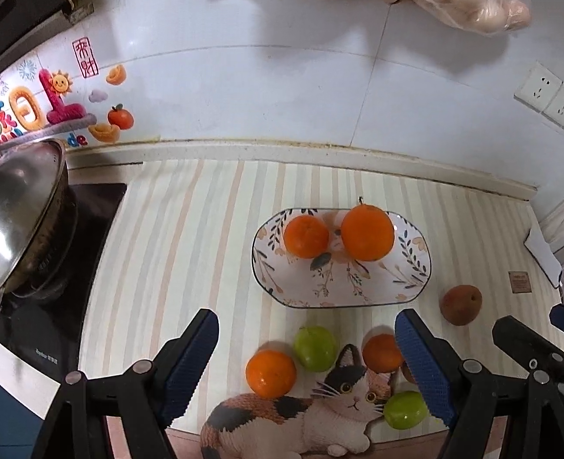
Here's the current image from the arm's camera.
<question>the depth at point (459, 64)? Reply in plain English.</question>
<answer>It's roughly 0.276 m from the lens.</answer>
<question>Relative to the camera, is point (404, 423) nearer than point (240, 270)? Reply YES or NO.</question>
<answer>YES</answer>
<question>From the camera's point of view, is point (174, 30) more than 0.1 m away? Reply YES or NO.</question>
<answer>YES</answer>
<question>What distance separates point (174, 30) from point (330, 288)? Reply in plain English.</question>
<answer>That's roughly 0.440 m.</answer>
<question>What distance separates point (330, 288) from the camera? Reply in plain English.</question>
<answer>It's roughly 0.371 m from the lens.</answer>
<question>please estimate depth for point (360, 226)
Reply in plain English.</question>
<answer>Close to 0.347 m.</answer>
